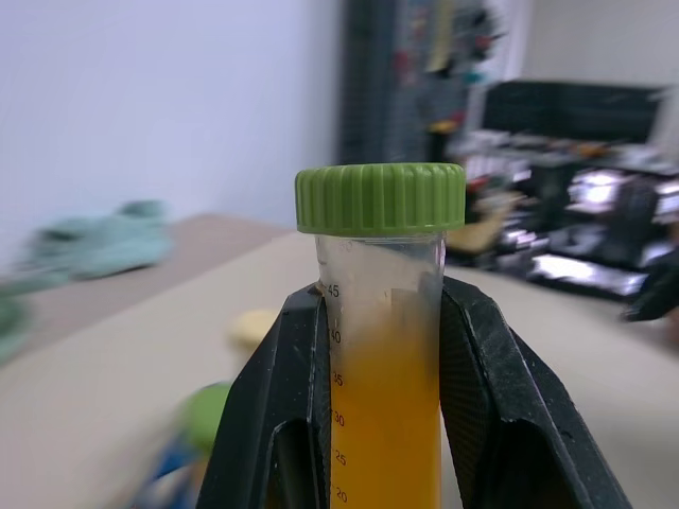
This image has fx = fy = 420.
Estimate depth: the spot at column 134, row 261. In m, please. 0.575
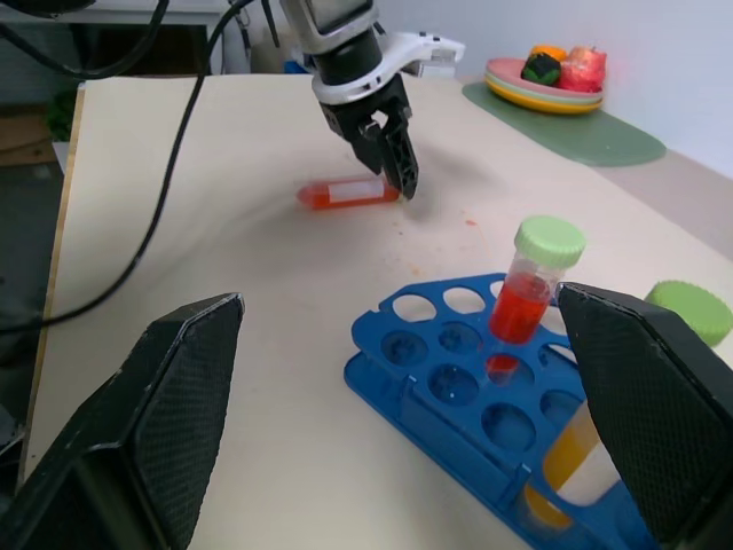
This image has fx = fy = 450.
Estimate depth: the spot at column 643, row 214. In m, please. 0.503
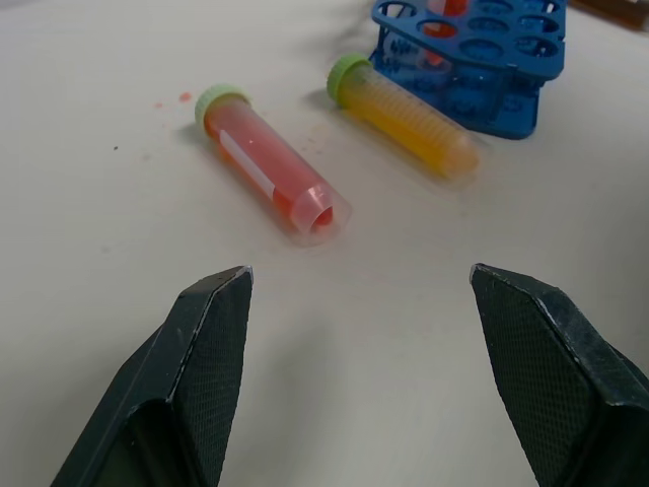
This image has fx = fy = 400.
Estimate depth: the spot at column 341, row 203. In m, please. 0.215
